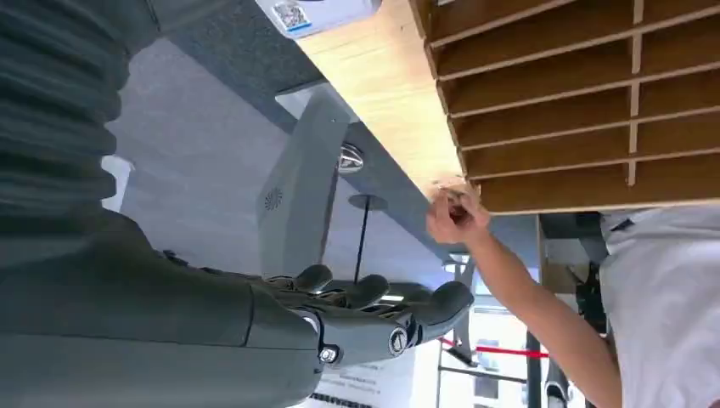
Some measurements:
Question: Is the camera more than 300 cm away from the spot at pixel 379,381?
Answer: yes

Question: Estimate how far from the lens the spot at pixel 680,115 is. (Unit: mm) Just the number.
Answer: 197

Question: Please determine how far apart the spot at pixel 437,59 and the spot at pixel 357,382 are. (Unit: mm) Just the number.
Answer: 5736

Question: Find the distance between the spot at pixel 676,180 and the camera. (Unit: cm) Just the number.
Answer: 23.2

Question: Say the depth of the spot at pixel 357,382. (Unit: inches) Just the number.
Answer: 209.3

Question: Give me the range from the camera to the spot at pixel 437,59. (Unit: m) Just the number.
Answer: 0.226

